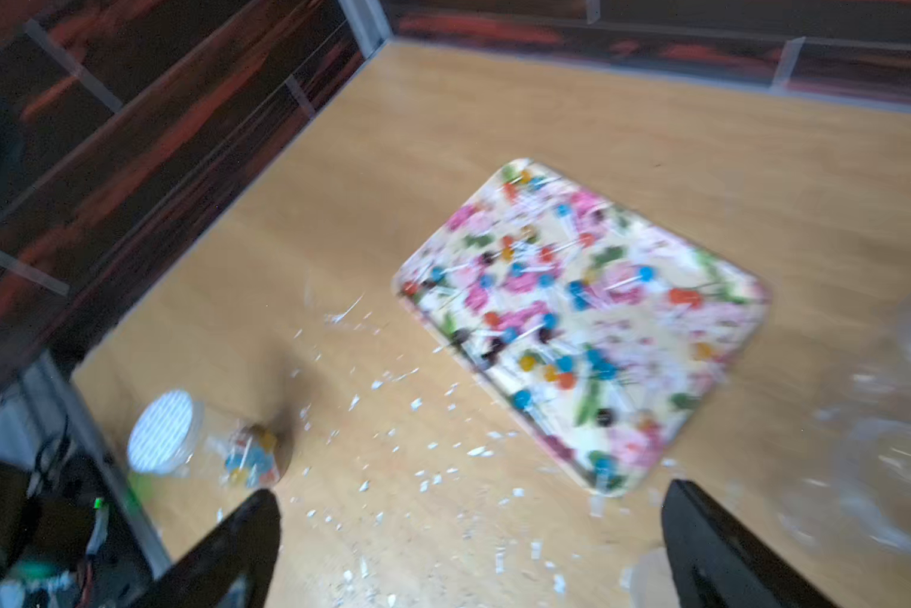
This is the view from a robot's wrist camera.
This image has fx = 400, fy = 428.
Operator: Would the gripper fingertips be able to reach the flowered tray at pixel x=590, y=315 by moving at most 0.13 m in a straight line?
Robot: No
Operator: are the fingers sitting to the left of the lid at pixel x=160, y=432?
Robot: No
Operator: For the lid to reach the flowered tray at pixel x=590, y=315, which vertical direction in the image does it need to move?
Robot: up
